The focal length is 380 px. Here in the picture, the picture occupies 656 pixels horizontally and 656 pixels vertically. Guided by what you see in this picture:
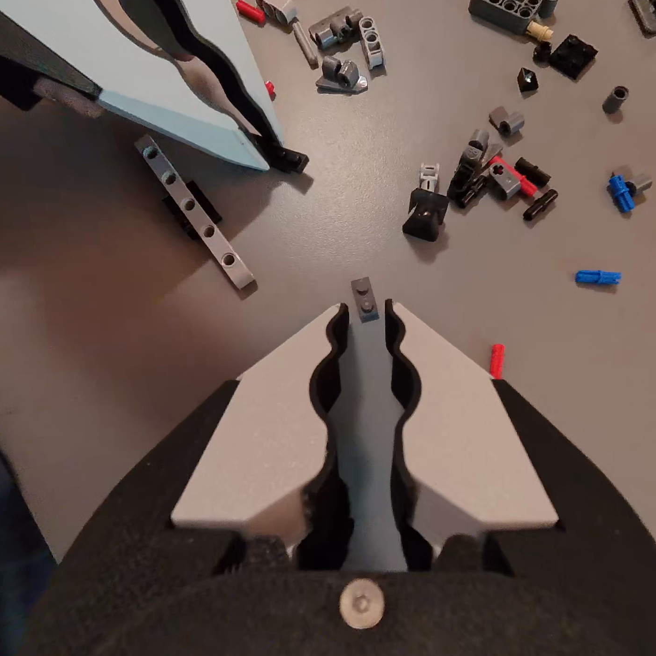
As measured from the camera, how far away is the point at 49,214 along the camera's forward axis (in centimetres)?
19.1

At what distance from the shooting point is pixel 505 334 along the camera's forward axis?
0.487 ft

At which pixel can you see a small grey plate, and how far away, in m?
[365,299], 0.158 m

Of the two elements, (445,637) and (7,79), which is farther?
(7,79)

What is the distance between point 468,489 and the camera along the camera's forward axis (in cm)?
6.5

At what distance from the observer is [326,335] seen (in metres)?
0.111

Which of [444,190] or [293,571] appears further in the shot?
[444,190]

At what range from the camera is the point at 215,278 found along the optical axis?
17.3cm

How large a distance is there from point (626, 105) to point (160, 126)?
199 millimetres

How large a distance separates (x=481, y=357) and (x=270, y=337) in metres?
0.088

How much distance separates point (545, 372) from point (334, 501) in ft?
0.318

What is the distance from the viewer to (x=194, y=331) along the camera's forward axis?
0.552ft

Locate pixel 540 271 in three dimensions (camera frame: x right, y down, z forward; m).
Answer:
(0.091, -0.024, 0.152)

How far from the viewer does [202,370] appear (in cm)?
16.4

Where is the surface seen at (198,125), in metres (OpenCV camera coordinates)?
(-0.047, -0.075, 0.150)

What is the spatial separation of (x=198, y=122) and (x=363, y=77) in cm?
8.5

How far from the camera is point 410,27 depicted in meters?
0.189
